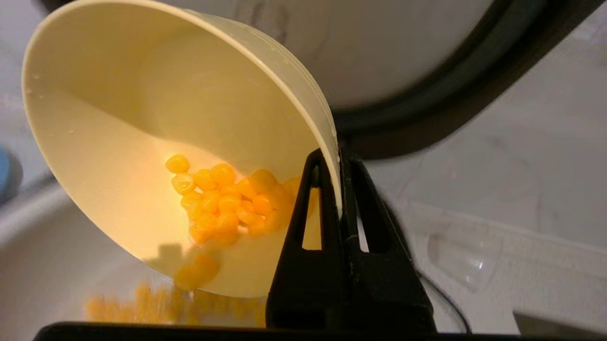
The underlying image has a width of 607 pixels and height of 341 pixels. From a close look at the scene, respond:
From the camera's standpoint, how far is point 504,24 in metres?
0.147

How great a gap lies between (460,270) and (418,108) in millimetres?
310

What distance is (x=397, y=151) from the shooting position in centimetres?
22.1

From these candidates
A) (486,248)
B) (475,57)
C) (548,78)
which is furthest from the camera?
(486,248)

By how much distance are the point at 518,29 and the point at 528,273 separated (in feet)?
1.380

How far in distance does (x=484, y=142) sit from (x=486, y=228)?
0.144 meters

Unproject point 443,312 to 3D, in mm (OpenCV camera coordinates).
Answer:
(166, 170, 365)

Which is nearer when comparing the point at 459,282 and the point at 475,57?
the point at 475,57

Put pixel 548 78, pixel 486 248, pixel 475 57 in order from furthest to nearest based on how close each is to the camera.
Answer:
pixel 486 248 > pixel 548 78 > pixel 475 57

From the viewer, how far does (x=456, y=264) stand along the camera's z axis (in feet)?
1.352

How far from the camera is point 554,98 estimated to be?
0.321 meters

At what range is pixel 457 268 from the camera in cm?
40.9

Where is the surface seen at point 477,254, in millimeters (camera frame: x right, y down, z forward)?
(245, 118, 431)

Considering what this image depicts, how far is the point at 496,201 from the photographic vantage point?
16.07 inches

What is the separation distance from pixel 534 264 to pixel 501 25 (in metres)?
0.440

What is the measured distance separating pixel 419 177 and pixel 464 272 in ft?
0.458

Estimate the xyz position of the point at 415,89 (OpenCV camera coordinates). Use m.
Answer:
(0.068, -0.050, 0.187)

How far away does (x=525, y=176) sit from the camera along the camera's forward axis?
14.94 inches

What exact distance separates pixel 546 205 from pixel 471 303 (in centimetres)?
16.1

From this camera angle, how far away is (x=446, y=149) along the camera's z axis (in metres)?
0.385

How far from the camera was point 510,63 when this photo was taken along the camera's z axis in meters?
0.156

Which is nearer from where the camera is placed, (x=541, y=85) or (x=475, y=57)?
(x=475, y=57)

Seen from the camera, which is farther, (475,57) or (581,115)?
(581,115)
